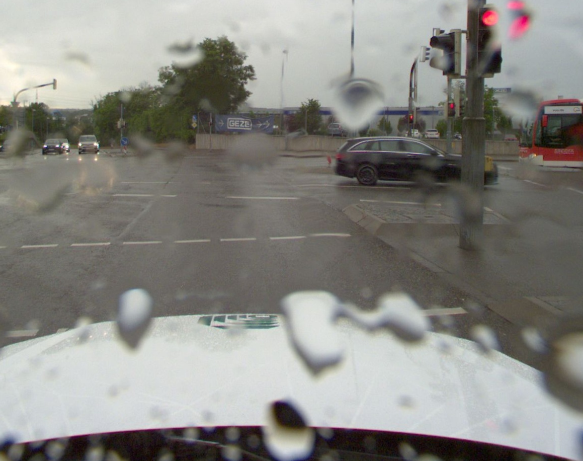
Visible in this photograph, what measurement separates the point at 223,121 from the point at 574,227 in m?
37.6

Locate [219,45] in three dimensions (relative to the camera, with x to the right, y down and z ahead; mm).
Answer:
(-7477, -18819, 47986)

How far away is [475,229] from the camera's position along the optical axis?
678cm

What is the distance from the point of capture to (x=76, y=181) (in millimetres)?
15835

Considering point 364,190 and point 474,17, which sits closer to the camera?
point 474,17

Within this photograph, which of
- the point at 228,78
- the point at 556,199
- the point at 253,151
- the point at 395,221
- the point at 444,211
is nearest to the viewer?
the point at 395,221

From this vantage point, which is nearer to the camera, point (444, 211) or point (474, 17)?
point (474, 17)

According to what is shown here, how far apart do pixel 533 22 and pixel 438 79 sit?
1.28 metres

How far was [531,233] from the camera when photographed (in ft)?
26.7

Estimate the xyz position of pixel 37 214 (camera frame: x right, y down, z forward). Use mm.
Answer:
(-4928, -256, 9062)

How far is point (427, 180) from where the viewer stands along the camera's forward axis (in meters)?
14.7

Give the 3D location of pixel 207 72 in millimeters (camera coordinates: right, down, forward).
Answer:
(-8102, -14748, 44455)

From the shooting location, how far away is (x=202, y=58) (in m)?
43.6

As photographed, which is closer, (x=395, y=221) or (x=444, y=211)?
(x=395, y=221)

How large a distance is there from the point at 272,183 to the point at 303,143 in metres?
24.2

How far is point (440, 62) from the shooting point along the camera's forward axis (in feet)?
20.6

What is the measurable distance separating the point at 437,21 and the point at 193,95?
1817 inches

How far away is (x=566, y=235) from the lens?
817cm

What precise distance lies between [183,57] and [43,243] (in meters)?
51.9

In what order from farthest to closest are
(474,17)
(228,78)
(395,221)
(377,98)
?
(228,78) > (377,98) > (395,221) > (474,17)

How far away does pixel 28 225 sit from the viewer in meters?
8.07

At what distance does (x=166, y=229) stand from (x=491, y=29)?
17.7 feet

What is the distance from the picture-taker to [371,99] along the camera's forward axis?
19556mm
